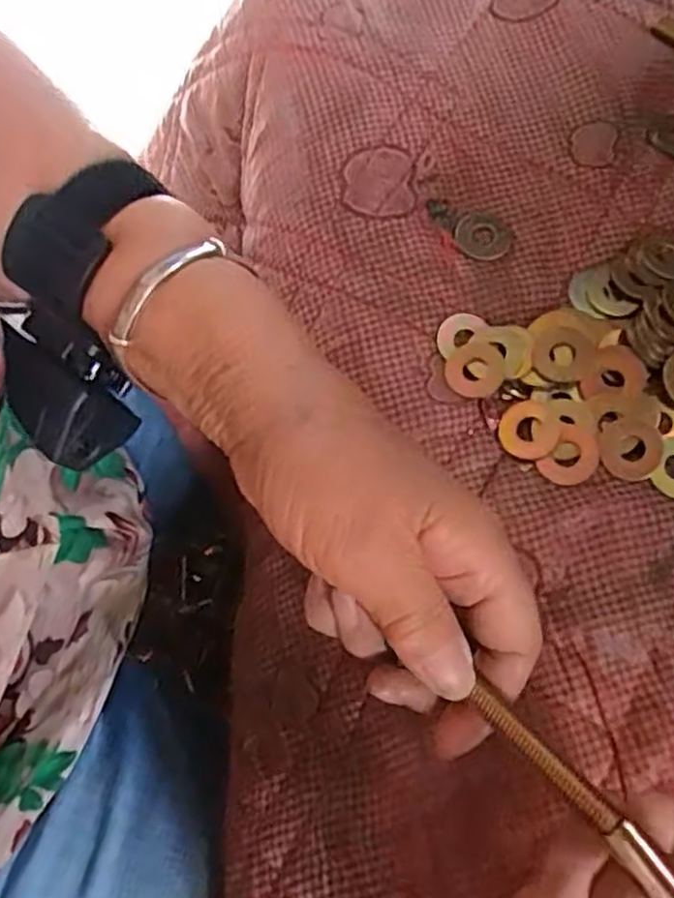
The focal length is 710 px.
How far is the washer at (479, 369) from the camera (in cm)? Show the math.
Opposite edges: (443, 369), (507, 369)
True size ≈ 2.6 cm
Apparent size = 507 - 443 = 64 px
Depth = focal length * true size / apparent size = 710 * 2.6 / 64 = 28.8 cm
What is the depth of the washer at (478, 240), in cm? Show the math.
Opposite edges: (452, 237), (513, 237)
True size ≈ 2.7 cm
Apparent size = 513 - 452 = 61 px
Depth = focal length * true size / apparent size = 710 * 2.7 / 61 = 31.4 cm
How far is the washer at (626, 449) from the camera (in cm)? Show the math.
Opposite edges: (599, 449), (663, 449)
True size ≈ 2.5 cm
Apparent size = 663 - 599 = 64 px
Depth = focal length * true size / apparent size = 710 * 2.5 / 64 = 27.7 cm
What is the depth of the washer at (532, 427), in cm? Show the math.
Opposite edges: (497, 430), (560, 430)
True size ≈ 2.6 cm
Apparent size = 560 - 497 = 63 px
Depth = focal length * true size / apparent size = 710 * 2.6 / 63 = 29.3 cm
